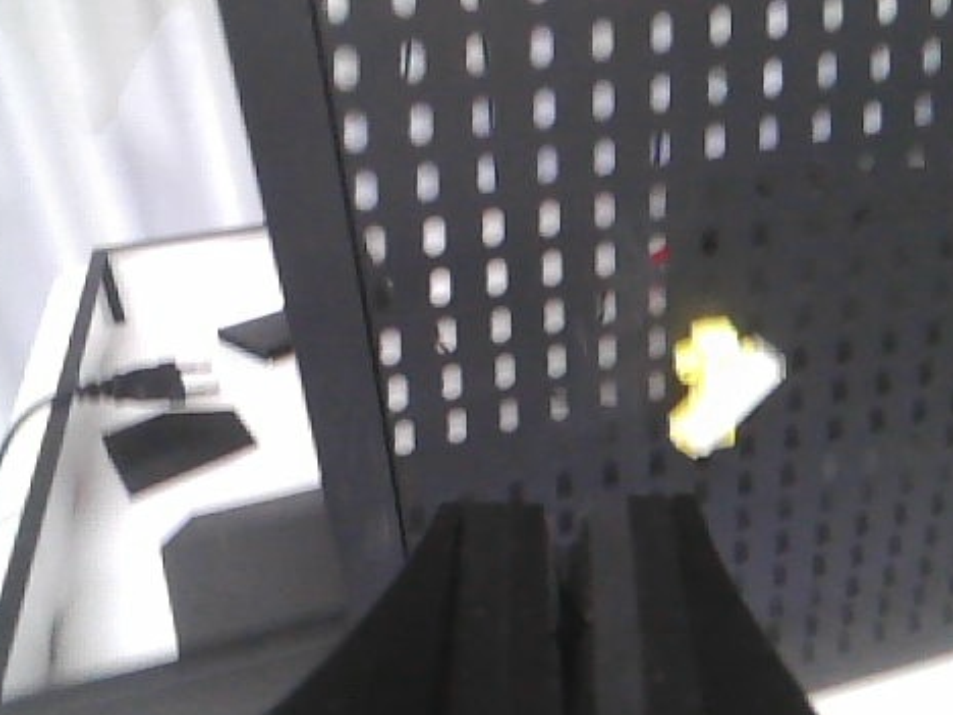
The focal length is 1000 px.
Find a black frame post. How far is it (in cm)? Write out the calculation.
Pixel: (294, 196)
Opposite edges: (272, 239), (352, 222)
Span in the image = √((352 - 272)² + (239 - 222)²) = 82 px
Physical span ≈ 2.0 cm
Distance = focal length · physical span / span in the image = 1000 · 2.0 / 82 = 24.4 cm
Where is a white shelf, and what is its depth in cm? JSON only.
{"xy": [117, 571], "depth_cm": 47.1}
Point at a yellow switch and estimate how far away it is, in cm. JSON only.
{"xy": [721, 379], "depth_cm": 29.6}
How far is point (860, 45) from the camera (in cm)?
27.0
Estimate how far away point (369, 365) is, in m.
0.276
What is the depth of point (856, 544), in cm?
36.6
